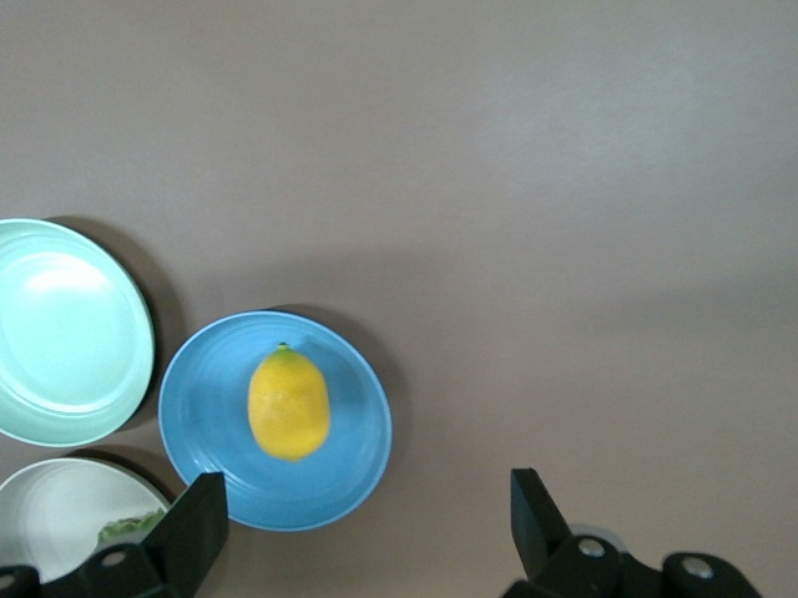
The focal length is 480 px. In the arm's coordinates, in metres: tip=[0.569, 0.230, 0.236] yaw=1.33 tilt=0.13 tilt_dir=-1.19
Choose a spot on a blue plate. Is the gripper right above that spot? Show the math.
Blue plate: pixel (276, 495)
Where the gripper would land: (415, 319)
Gap right in the image ≈ -0.124 m
Gap up in the image ≈ -0.158 m
Image right, in the arm's axes = (cos(yaw), sin(yaw)) = (cos(1.33), sin(1.33)) = (0.238, 0.971)
Image up, in the arm's axes = (-sin(yaw), cos(yaw)) = (-0.971, 0.238)
Move = gap right × image right + gap up × image up = -0.124 × (0.238, 0.971) + (-0.158) × (-0.971, 0.238) = (0.124, -0.158) m
New position = tip + move = (0.569, 0.230) + (0.124, -0.158) = (0.693, 0.072) m
Distance to move = √(0.124² + (-0.158)²) = 0.201 m
Lined up (within 0.02 m)? 0.201 ≥ 0.02, so no
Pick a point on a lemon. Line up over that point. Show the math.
Lemon: pixel (289, 401)
Where the gripper would land: (415, 319)
Gap right in the image ≈ -0.088 m
Gap up in the image ≈ -0.048 m
Image right, in the arm's axes = (cos(yaw), sin(yaw)) = (cos(1.33), sin(1.33)) = (0.238, 0.971)
Image up, in the arm's axes = (-sin(yaw), cos(yaw)) = (-0.971, 0.238)
Move = gap right × image right + gap up × image up = -0.088 × (0.238, 0.971) + (-0.048) × (-0.971, 0.238) = (0.026, -0.097) m
New position = tip + move = (0.569, 0.230) + (0.026, -0.097) = (0.595, 0.133) m
Distance to move = √(0.026² + (-0.097)²) = 0.100 m
Lined up before moving (within 0.02 m)? 0.100 ≥ 0.02, so no
